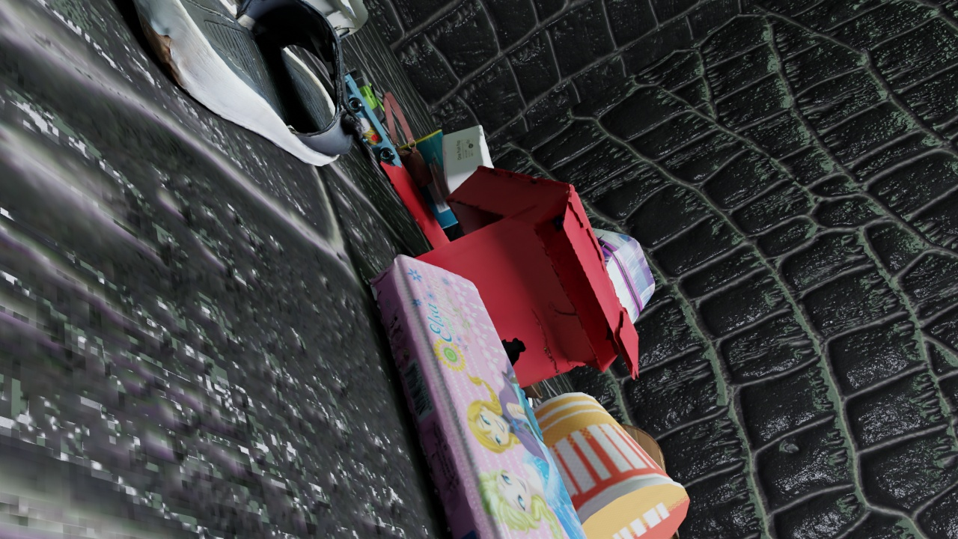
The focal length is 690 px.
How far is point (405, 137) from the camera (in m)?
0.84
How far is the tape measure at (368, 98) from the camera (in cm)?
86.3
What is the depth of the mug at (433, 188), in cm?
93.4
